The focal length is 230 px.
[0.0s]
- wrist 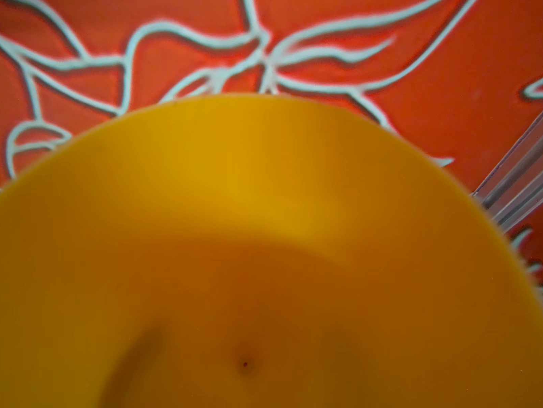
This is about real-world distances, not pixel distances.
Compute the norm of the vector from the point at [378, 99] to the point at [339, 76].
about 1.6 inches
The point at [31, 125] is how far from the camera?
about 6.5 inches
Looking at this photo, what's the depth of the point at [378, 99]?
about 7.5 inches
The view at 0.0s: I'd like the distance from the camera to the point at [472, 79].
about 7.5 inches
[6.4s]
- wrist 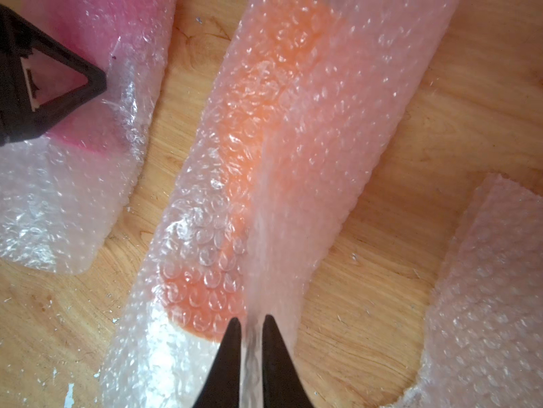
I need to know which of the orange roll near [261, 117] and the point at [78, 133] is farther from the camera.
the point at [78, 133]
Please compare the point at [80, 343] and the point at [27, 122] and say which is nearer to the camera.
the point at [27, 122]
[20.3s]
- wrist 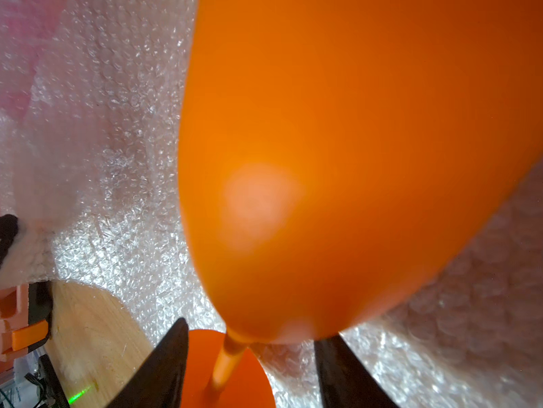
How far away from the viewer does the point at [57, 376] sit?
about 14.3 inches
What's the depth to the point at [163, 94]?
about 6.0 inches
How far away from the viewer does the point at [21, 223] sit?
about 7.0 inches
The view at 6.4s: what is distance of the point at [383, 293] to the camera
about 6.8 inches
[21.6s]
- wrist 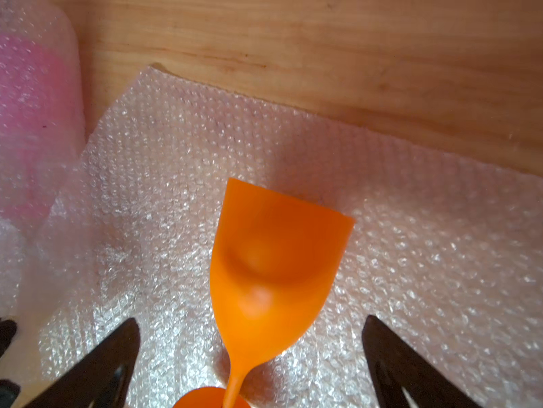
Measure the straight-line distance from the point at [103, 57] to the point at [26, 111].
about 4.5 inches
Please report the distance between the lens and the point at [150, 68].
about 9.8 inches
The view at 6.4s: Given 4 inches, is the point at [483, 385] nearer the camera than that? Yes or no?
no
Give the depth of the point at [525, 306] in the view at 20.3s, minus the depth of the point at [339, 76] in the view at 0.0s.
-3.5 inches
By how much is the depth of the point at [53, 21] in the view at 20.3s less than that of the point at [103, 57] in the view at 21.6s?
3.8 inches
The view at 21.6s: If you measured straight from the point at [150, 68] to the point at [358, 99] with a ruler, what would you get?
about 8.9 inches
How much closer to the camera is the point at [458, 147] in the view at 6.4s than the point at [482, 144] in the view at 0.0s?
2.0 inches
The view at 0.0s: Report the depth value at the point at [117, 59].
about 5.7 inches
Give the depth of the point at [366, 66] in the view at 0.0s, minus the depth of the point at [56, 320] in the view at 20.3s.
-6.7 inches
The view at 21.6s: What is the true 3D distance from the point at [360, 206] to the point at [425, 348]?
about 3.8 inches
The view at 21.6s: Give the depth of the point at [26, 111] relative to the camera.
about 8.3 inches
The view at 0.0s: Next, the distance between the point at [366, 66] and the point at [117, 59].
about 6.9 inches
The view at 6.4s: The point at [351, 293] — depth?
about 6.9 inches
